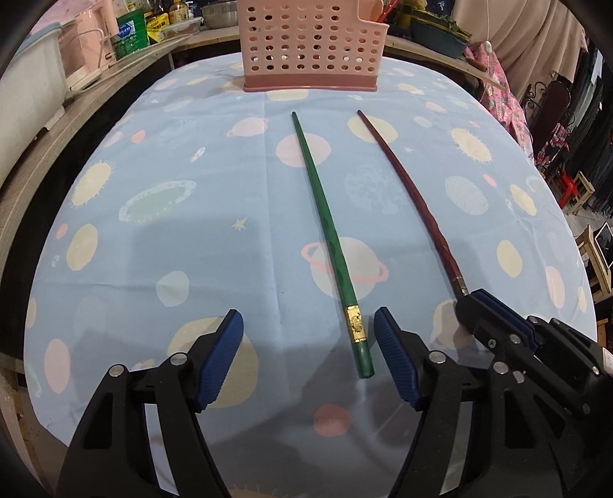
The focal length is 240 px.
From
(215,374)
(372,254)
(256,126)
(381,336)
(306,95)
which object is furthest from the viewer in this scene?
(306,95)

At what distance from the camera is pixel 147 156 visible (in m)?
0.187

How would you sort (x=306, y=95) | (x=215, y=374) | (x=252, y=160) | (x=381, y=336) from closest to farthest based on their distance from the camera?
1. (x=215, y=374)
2. (x=381, y=336)
3. (x=252, y=160)
4. (x=306, y=95)

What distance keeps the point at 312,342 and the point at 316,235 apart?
0.065 meters

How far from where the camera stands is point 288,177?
172 mm

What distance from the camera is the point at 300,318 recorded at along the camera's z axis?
0.123 m

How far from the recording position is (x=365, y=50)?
212 millimetres

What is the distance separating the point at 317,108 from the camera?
0.225 m

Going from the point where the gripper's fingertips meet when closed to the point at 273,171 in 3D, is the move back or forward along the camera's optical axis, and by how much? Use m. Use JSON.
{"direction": "forward", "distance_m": 0.044}

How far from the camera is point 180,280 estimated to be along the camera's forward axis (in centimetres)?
13.0

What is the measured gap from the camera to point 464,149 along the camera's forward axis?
0.212m

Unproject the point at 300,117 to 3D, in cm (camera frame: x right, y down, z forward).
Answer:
(-0.7, -13.3, 21.5)

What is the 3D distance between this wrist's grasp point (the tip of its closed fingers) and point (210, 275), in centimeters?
6.1

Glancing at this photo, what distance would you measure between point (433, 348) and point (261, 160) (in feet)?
0.602

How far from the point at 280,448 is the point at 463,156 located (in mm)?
299

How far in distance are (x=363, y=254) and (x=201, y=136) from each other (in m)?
0.191

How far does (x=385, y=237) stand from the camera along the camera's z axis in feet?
0.490

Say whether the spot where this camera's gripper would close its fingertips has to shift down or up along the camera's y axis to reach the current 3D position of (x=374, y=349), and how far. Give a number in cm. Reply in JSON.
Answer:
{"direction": "down", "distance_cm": 1.9}

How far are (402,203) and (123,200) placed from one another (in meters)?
0.234

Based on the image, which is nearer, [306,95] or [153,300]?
[153,300]

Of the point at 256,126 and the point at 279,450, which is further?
the point at 256,126

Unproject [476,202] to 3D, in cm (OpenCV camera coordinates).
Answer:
(15.4, -4.2, 17.1)

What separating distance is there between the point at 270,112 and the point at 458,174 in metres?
0.202

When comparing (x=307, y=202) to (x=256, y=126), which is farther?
(x=256, y=126)

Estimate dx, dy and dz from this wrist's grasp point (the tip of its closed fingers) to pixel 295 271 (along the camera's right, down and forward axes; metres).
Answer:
(-0.007, -0.022, 0.006)

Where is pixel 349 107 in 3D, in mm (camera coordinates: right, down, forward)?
(48, -159, 230)

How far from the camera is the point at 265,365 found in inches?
4.34
